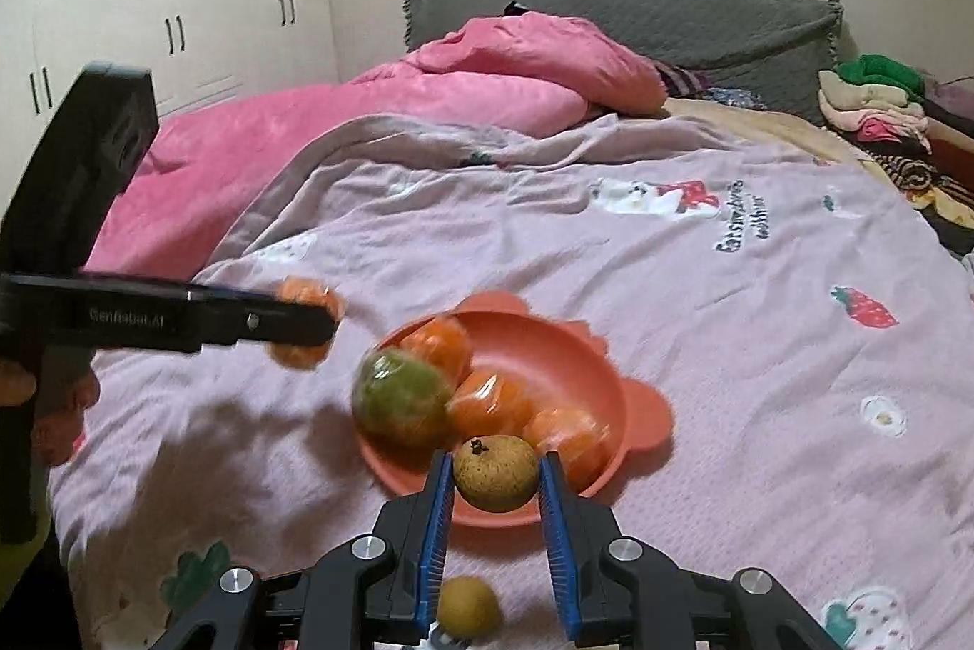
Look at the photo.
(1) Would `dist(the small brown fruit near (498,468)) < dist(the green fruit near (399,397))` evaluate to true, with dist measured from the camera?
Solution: yes
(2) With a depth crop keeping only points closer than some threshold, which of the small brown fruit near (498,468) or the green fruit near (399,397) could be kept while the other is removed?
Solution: the small brown fruit
